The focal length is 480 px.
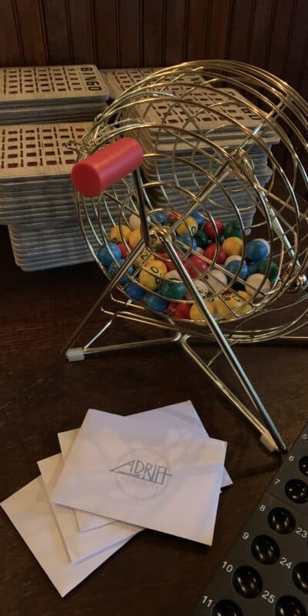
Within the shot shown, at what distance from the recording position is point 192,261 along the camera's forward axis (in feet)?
1.96

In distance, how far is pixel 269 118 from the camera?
0.49m

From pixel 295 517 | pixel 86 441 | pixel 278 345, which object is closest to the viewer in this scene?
pixel 295 517

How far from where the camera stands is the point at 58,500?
46cm

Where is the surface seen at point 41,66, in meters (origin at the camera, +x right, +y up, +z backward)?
(-0.20, 0.43, -0.86)

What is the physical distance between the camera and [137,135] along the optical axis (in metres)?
0.72

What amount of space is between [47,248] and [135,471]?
359mm

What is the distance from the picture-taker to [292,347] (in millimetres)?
630

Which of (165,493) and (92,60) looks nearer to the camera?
(165,493)

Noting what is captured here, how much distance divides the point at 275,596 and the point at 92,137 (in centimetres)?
50

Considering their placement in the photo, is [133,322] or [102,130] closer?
[102,130]

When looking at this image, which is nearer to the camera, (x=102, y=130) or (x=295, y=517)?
(x=295, y=517)

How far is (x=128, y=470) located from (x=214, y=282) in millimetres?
237

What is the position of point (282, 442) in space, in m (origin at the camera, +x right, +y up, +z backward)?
(0.13, -0.14, -0.51)

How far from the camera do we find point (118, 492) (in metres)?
0.46

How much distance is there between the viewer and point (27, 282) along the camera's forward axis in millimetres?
715

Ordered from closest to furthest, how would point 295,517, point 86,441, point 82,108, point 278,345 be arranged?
point 295,517, point 86,441, point 278,345, point 82,108

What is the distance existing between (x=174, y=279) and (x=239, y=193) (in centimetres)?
25

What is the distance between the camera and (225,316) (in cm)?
53

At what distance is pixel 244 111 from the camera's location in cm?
75

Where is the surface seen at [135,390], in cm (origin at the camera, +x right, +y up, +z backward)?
(-2, -10, -57)

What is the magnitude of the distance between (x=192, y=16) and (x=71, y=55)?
230mm

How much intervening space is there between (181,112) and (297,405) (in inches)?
18.8
